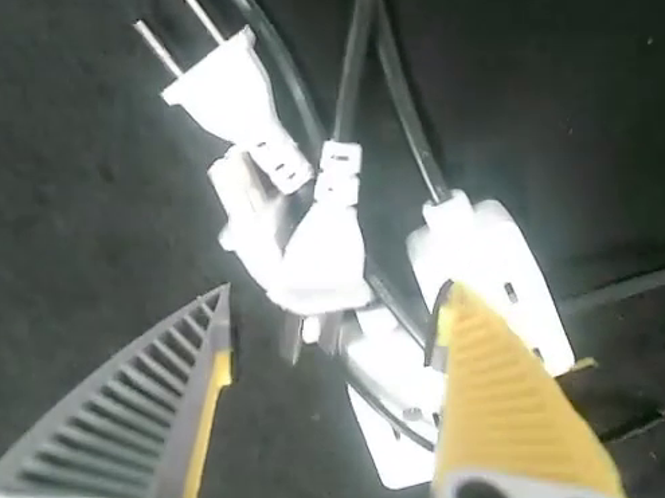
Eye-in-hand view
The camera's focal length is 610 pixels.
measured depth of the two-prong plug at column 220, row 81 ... 0.143 m
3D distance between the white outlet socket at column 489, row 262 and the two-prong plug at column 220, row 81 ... 0.080 m
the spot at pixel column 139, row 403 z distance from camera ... 0.094 m
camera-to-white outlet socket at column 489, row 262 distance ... 0.156 m
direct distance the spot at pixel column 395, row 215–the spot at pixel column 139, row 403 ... 0.092 m
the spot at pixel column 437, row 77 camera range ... 0.152 m
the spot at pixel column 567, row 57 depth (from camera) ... 0.150 m
